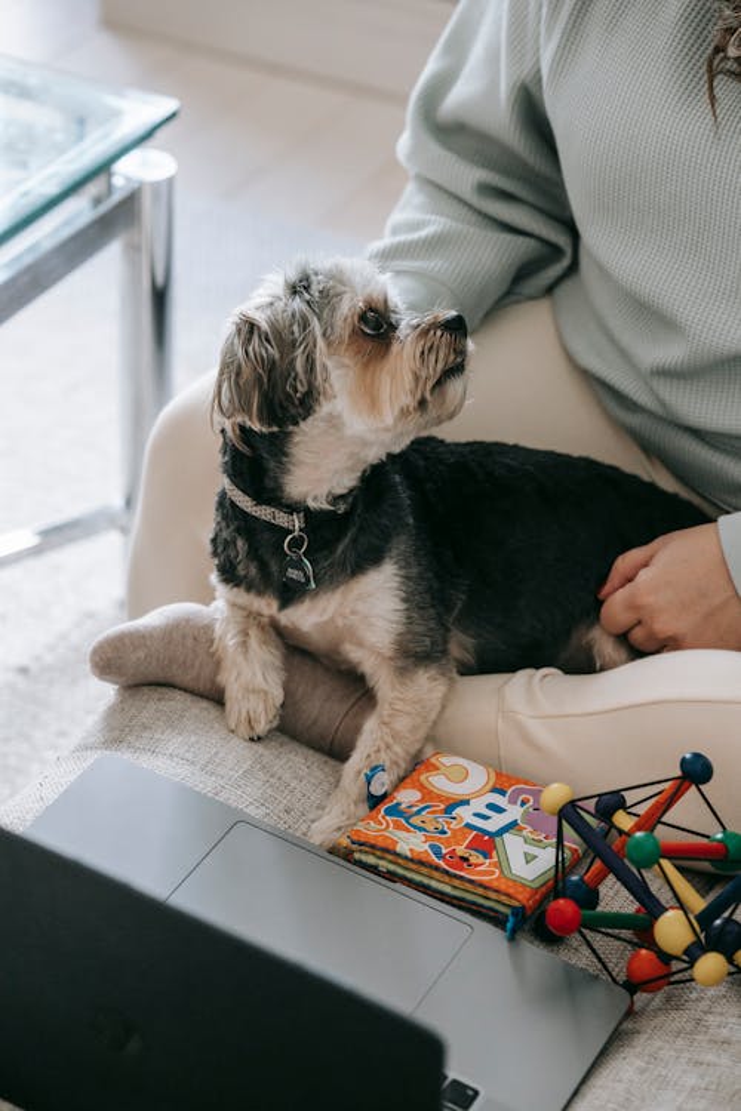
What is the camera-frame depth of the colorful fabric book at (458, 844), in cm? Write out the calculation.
Edges: (369, 811), (551, 894)
Real size across the view ≈ 10.6 cm
Apparent size = √((551 − 369)² + (894 − 811)²) = 200 px
Focal length ≈ 2520 px
Distance = focal length × real size / apparent size = 2520 × 10.6 / 200 = 133.6 cm
